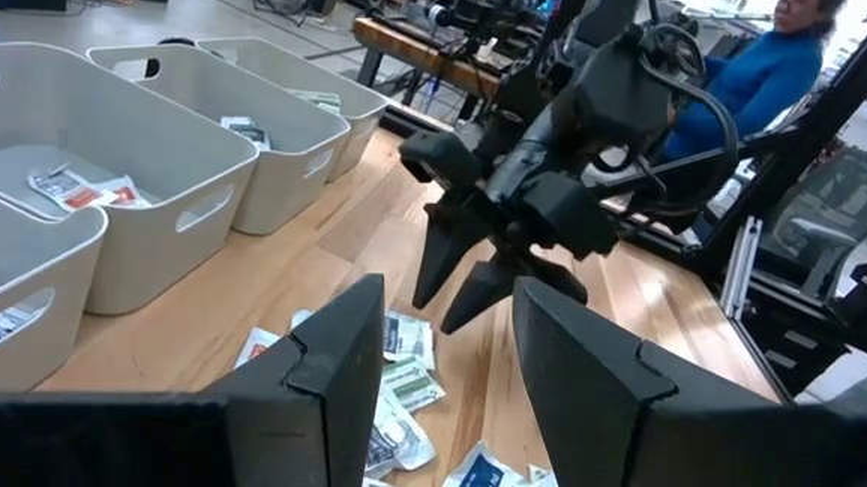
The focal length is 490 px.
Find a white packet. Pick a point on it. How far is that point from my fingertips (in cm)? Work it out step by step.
Where the fingertips would meet: at (452, 306), depth: about 11.0 cm
White packet: at (408, 381), depth: about 32.5 cm
Ahead = object depth - fingertip depth = 32.5 - 11.0 = 21.5 cm
Right of the fingertips: about -0.9 cm
Down from the fingertips: about 8.8 cm
Straight-line distance = sqrt(ahead^2 + right^2 + down^2) = sqrt(21.5^2 + (-0.9)^2 + 8.8^2) = 23.2 cm
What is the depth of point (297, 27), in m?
3.999
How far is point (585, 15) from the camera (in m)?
0.428
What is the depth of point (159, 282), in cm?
30.3
